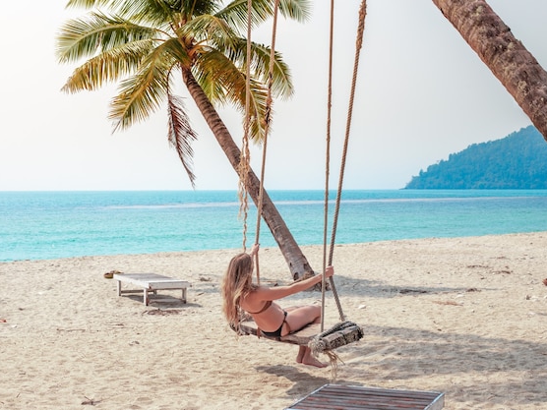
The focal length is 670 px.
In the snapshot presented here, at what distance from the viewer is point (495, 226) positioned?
43094 millimetres

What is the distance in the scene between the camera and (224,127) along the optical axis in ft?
34.4

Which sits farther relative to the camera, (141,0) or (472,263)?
(472,263)

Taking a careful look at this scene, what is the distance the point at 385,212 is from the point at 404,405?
59.0m

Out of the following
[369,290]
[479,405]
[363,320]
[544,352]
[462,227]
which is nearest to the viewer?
[479,405]

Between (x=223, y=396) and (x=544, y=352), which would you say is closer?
(x=223, y=396)

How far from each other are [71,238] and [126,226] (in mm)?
8948

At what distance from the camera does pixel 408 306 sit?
8.80 meters

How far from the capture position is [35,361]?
229 inches

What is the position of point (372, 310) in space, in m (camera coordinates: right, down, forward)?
(1.25, 1.33, 8.54)

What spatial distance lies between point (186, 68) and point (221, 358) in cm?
594

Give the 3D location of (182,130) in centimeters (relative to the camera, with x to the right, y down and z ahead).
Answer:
(-156, -129, 1158)

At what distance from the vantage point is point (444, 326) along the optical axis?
7290mm

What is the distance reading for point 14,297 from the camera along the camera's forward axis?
988 cm

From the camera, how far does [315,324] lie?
5.25 metres

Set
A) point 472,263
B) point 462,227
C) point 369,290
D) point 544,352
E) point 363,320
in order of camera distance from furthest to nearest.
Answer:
1. point 462,227
2. point 472,263
3. point 369,290
4. point 363,320
5. point 544,352

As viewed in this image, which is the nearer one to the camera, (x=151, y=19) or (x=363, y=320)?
(x=363, y=320)

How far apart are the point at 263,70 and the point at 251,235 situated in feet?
103

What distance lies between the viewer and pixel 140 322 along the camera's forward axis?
777cm

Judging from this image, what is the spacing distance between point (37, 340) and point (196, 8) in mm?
6673

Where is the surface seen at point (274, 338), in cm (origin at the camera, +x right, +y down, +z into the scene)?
(1, 98, 496)

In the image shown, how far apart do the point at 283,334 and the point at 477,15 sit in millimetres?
2639

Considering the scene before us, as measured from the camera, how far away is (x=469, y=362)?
574 cm
